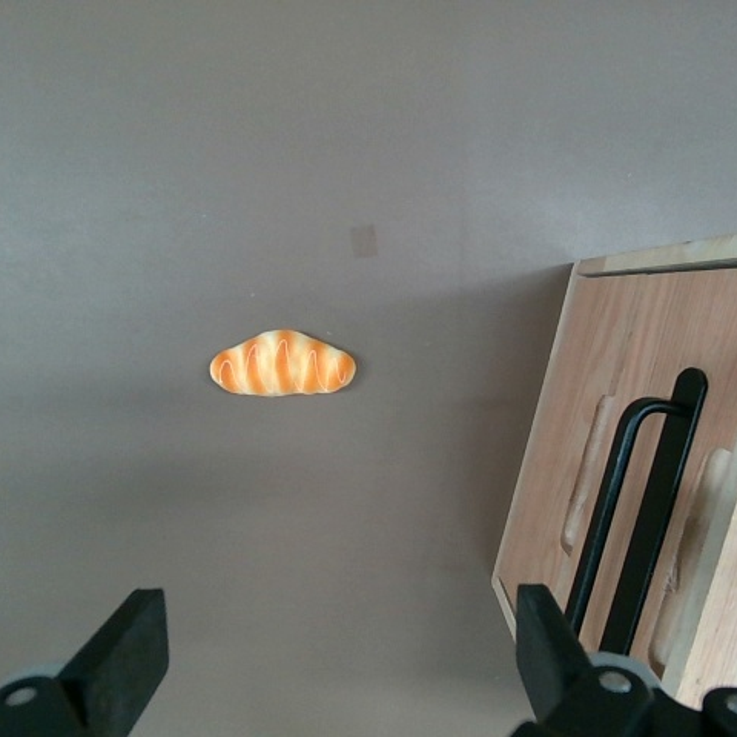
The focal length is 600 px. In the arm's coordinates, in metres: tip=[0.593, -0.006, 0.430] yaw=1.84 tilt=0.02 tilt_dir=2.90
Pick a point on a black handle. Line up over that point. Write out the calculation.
Black handle: at (682, 410)
Going straight down, the gripper lands at: (363, 366)
Offset right in the picture ≈ 0.179 m
Offset up in the picture ≈ 0.008 m (as if seen from straight overhead; perspective puts the point's pixel below the landing spot)
Picture right, in the arm's axes = (cos(yaw), sin(yaw)) = (cos(1.84), sin(1.84)) = (-0.266, 0.964)
Picture up, in the arm's axes = (-sin(yaw), cos(yaw)) = (-0.964, -0.266)
Move = offset right * picture right + offset up * picture up = 0.179 * (-0.266, 0.964) + 0.008 * (-0.964, -0.266) = (-0.055, 0.170) m
New position = tip + move = (0.593, -0.006) + (-0.055, 0.170) = (0.538, 0.164) m
Distance to move = sqrt((-0.055)^2 + 0.170^2) = 0.179 m
Lined up to begin with (within 0.02 m)? 0.179 >= 0.02, so no
